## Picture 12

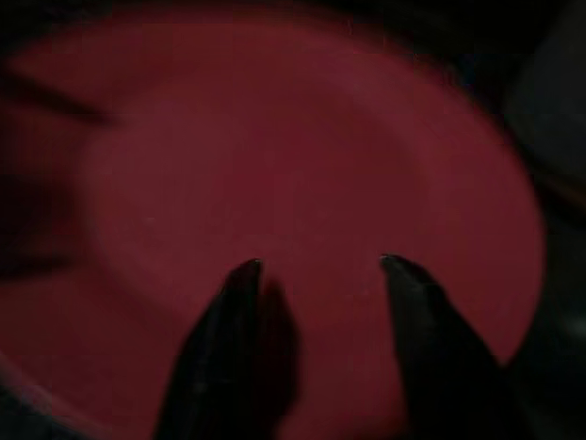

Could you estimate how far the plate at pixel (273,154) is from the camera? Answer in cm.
15.7 cm
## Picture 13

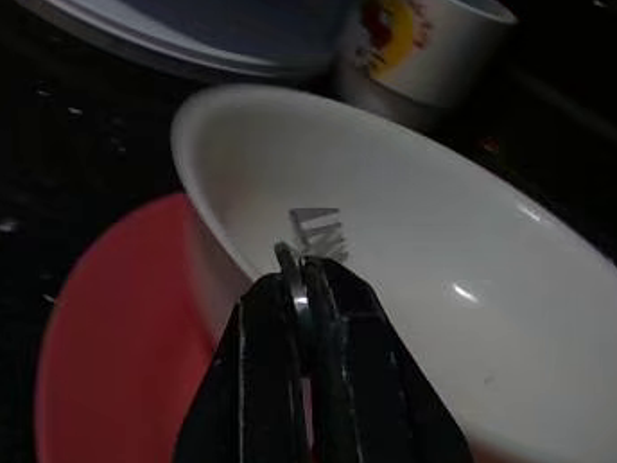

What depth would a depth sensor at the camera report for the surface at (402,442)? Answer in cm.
7.3 cm
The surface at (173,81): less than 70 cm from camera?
Yes
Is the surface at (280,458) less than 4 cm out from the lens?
No
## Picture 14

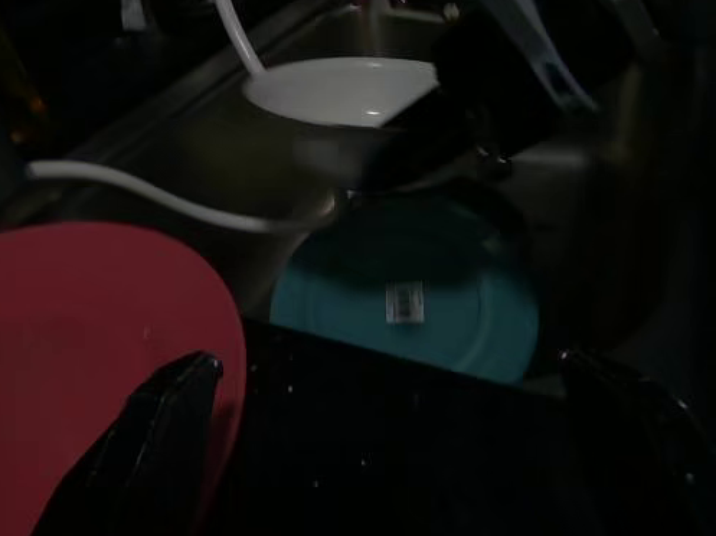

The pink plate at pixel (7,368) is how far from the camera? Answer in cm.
20.4 cm
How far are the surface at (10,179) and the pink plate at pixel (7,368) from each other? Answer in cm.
16.6 cm
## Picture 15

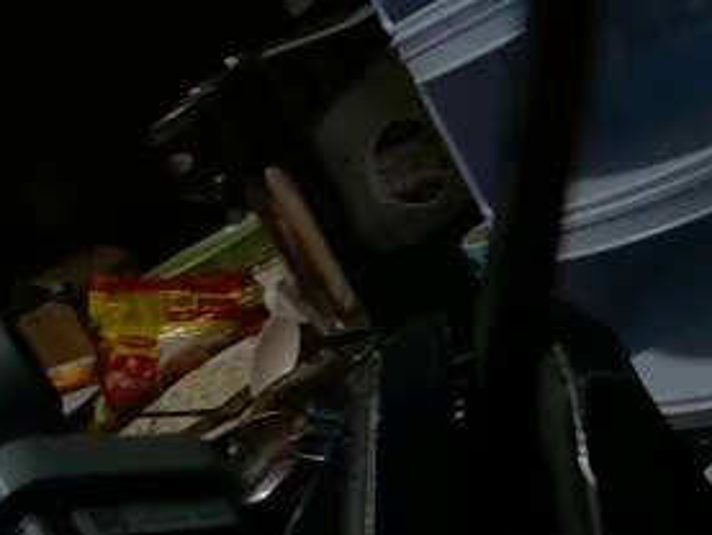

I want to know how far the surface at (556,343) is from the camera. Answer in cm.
8.6 cm
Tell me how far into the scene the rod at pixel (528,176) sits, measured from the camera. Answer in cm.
8.6 cm
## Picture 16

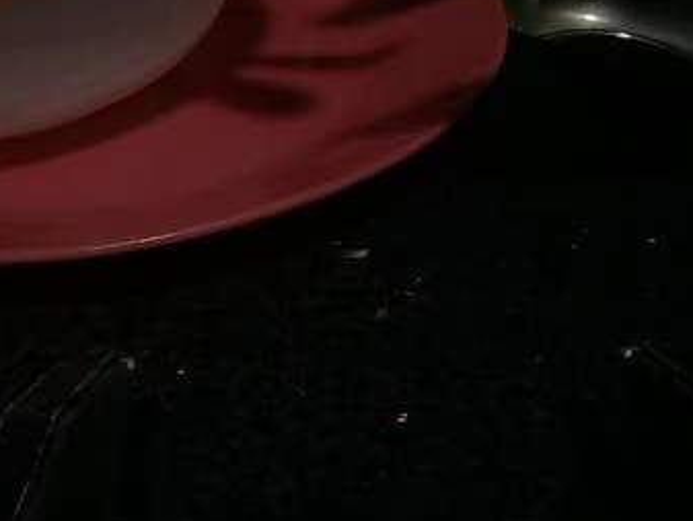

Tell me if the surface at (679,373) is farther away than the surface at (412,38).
No
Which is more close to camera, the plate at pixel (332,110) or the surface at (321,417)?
The surface at (321,417)
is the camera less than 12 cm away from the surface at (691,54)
No
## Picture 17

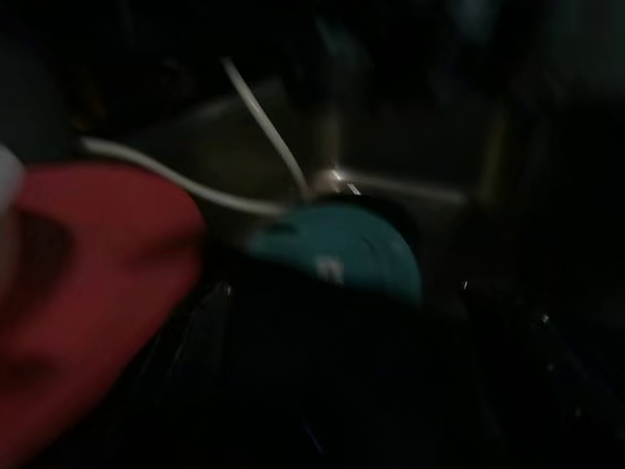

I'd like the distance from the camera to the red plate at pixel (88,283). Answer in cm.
15.4 cm
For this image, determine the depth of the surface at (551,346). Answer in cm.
7.2 cm
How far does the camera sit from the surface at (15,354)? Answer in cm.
13.7 cm
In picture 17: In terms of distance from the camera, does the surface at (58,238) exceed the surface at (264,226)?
No
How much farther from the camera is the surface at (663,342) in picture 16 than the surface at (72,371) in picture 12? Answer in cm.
5.6 cm
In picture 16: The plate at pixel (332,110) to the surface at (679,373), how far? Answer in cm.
13.7 cm
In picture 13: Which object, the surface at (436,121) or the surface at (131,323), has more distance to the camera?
The surface at (436,121)
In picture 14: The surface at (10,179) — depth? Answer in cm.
32.7 cm
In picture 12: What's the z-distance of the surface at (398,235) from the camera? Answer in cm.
15.0 cm
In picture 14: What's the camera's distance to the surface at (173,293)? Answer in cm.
20.4 cm
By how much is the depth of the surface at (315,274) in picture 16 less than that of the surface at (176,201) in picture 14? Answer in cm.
23.5 cm
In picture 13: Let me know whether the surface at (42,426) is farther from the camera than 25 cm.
No
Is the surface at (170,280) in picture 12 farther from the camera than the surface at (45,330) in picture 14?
No
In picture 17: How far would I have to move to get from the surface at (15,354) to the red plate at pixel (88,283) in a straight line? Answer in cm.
3.2 cm
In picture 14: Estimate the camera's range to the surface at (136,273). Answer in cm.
21.7 cm
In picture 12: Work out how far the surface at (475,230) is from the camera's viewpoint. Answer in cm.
14.1 cm
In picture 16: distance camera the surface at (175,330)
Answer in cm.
15.8 cm
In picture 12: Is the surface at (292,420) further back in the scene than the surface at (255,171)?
No
